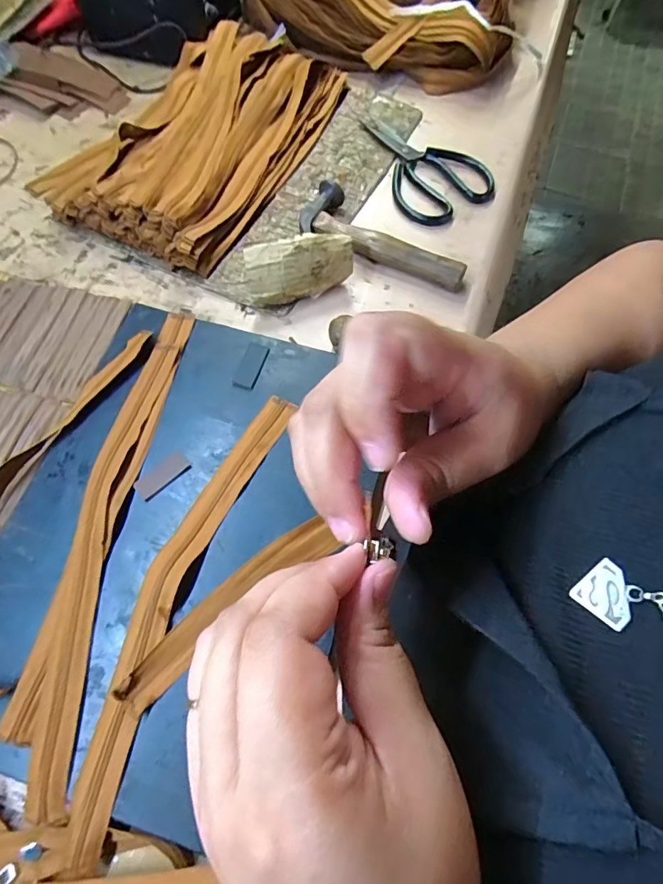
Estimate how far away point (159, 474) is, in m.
0.41
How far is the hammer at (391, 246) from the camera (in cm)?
52.4
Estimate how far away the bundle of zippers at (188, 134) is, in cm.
57.2
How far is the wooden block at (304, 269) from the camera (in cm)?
48.0
